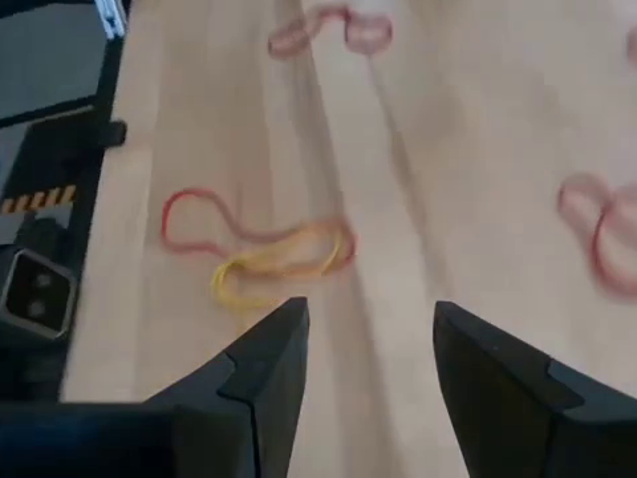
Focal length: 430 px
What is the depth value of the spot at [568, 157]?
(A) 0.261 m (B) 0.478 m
A
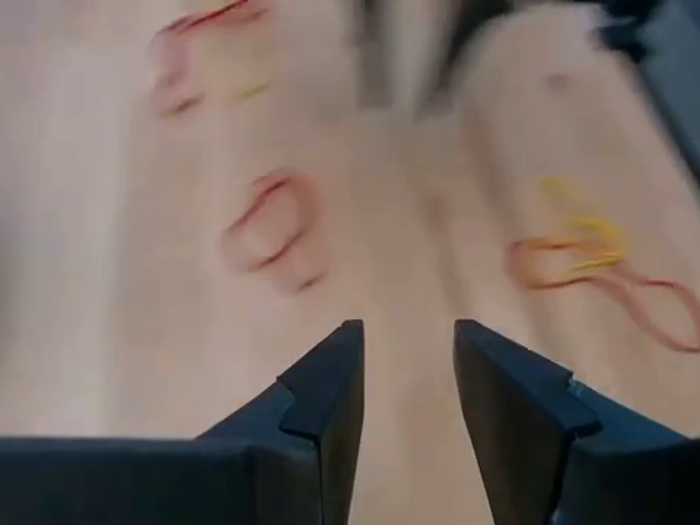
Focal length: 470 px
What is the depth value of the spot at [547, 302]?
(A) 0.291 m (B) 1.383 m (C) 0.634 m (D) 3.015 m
A
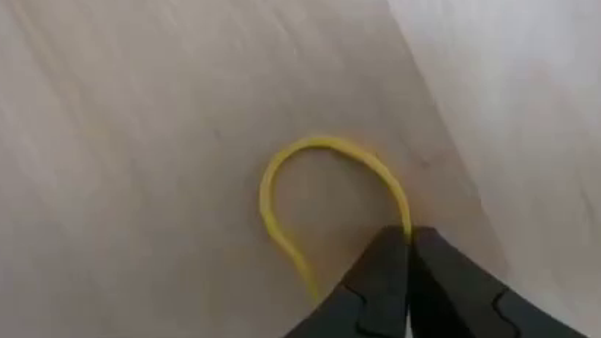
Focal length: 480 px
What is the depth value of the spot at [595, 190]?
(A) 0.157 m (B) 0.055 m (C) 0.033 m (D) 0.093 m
D
